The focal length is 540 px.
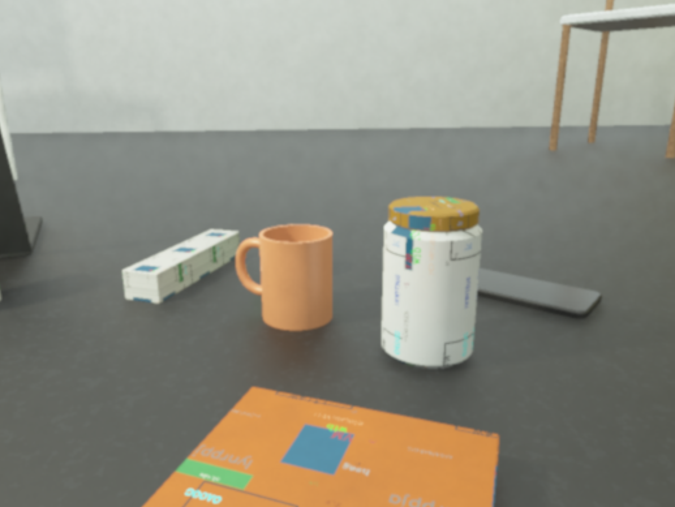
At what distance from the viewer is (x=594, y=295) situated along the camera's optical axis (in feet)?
1.95

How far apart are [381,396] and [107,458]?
19.5cm

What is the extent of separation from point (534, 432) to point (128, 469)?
0.871 ft

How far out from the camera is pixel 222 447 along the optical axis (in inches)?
12.25

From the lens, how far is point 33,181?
1409mm

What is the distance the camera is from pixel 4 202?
0.69 meters

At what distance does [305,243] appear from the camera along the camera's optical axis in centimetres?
50.0

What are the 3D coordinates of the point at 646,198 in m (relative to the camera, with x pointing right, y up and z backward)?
(0.637, 0.113, -1.149)

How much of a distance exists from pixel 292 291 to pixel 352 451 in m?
0.22

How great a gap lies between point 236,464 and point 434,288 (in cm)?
20.5

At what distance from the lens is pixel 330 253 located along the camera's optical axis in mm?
527

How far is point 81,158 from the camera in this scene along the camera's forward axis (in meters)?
1.92

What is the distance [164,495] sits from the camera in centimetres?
27.3

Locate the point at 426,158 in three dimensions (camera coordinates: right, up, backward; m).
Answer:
(0.299, 0.320, -1.839)

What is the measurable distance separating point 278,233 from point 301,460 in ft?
0.97

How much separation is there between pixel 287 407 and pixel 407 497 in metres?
0.10

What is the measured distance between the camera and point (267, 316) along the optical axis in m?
0.53

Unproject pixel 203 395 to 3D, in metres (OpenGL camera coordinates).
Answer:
(-0.102, -0.109, -0.409)
